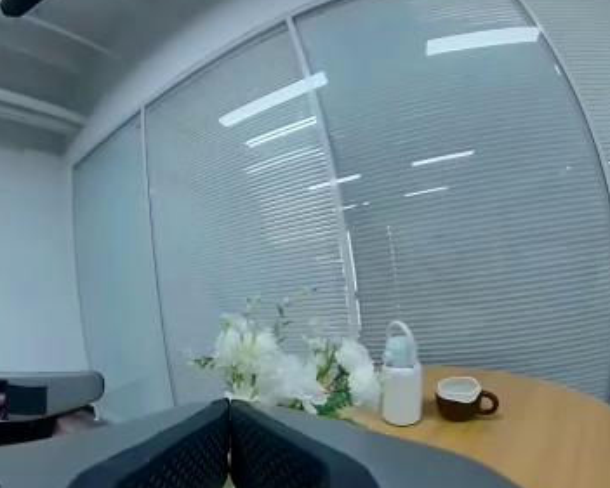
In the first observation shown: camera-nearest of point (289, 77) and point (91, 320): point (289, 77)
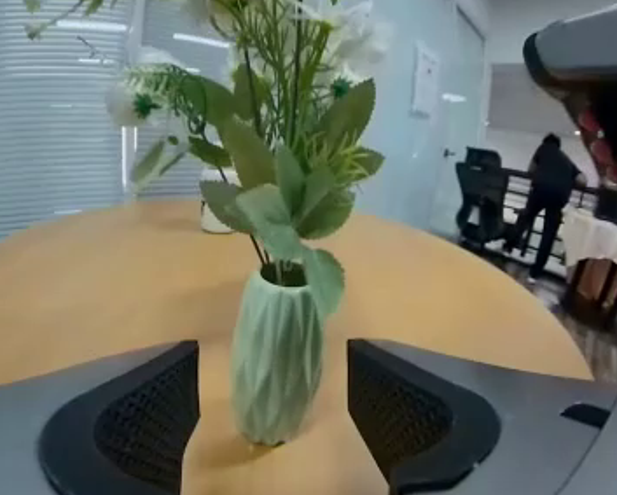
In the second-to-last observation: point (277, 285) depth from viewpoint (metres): 1.1
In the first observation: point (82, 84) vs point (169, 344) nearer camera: point (169, 344)
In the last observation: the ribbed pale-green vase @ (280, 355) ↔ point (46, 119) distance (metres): 0.9
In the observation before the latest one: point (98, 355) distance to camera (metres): 1.5
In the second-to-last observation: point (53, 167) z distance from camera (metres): 1.7
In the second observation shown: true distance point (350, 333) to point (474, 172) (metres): 2.4
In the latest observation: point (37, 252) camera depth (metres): 0.3
